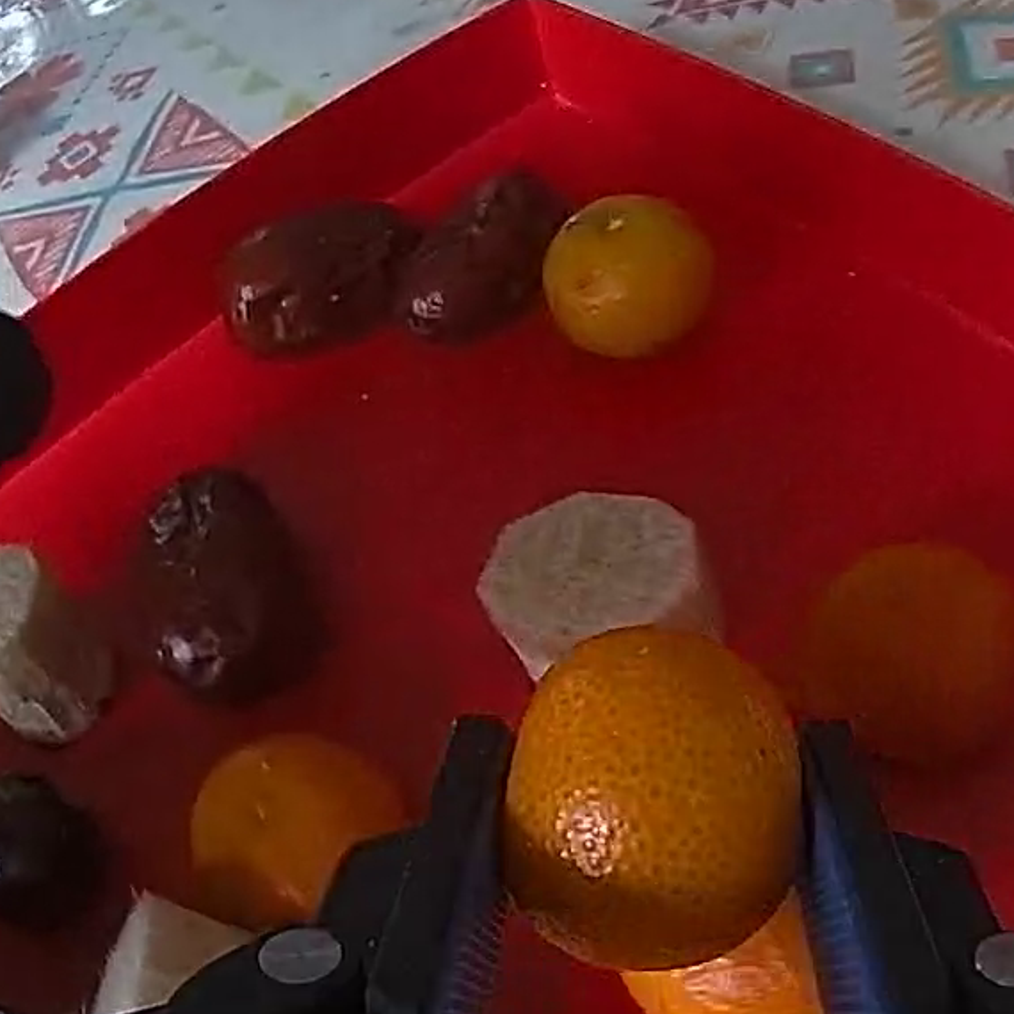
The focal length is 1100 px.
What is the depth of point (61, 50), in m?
0.399
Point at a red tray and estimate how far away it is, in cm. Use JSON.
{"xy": [908, 356], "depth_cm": 21.2}
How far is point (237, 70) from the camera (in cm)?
34.4
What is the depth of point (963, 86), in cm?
27.1
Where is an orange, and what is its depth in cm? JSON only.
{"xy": [651, 813], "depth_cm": 9.6}
